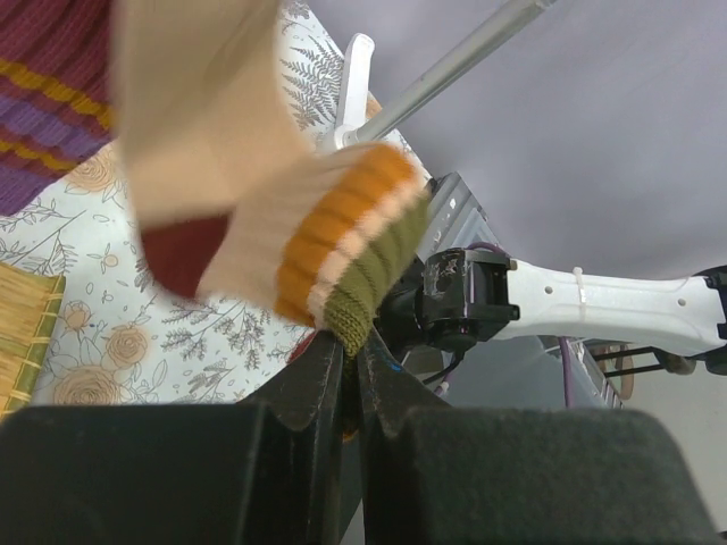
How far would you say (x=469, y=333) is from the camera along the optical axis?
15.08 inches

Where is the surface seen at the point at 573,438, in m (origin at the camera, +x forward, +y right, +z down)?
(0.032, 0.016, 0.012)

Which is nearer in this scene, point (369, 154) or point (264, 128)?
point (369, 154)

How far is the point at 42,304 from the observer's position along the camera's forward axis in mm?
267

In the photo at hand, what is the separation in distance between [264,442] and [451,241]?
60.1 centimetres

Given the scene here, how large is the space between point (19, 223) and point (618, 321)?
1.544 ft

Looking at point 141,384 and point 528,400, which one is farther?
point 528,400

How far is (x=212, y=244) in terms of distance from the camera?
0.164 meters

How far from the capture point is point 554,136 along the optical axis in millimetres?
573

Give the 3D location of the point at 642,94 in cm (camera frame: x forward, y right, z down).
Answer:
(50.0, 32.7, -20.7)

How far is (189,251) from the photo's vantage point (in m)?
0.166

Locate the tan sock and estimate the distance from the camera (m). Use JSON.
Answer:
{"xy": [205, 124], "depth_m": 0.165}

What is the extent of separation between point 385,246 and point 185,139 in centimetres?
9.1

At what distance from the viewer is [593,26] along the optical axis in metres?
0.480

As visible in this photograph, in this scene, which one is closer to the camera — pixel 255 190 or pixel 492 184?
pixel 255 190

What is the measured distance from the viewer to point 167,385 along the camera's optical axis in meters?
0.329

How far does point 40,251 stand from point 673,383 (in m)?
2.523

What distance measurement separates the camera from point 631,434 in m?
0.032
